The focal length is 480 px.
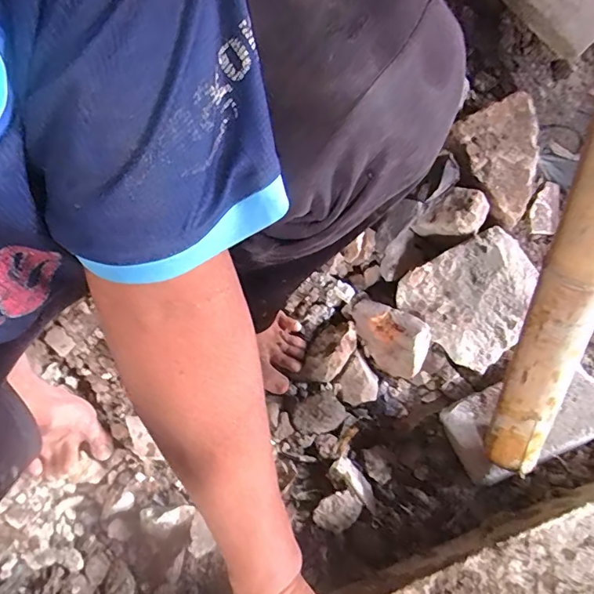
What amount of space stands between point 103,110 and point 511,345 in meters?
0.56

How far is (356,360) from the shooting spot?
0.61 m

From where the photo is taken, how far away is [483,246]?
590 mm

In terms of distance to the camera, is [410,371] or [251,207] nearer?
[251,207]

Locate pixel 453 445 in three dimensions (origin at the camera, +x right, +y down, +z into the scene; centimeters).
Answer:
(18.9, 18.0, 57.7)

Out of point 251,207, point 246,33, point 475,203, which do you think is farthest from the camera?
point 475,203

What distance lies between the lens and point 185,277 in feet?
0.85

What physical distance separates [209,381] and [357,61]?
0.636 feet

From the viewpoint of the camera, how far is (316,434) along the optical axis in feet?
1.93

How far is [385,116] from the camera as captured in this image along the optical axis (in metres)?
0.22

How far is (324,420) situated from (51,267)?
397mm

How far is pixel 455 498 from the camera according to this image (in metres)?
0.57

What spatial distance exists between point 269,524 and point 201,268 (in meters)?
0.19

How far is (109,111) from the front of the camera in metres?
0.18

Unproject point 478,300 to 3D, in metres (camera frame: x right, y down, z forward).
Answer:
(0.225, 0.004, 0.592)

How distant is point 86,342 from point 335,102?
51.3 centimetres

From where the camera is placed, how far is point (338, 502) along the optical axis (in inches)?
21.64

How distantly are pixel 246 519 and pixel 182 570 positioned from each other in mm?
298

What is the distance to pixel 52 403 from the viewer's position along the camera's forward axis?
22.04 inches

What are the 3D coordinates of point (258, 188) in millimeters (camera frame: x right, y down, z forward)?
(-19, -53, 233)

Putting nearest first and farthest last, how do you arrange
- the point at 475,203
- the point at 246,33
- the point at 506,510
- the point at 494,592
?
the point at 246,33 → the point at 494,592 → the point at 506,510 → the point at 475,203

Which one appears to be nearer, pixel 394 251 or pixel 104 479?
pixel 104 479
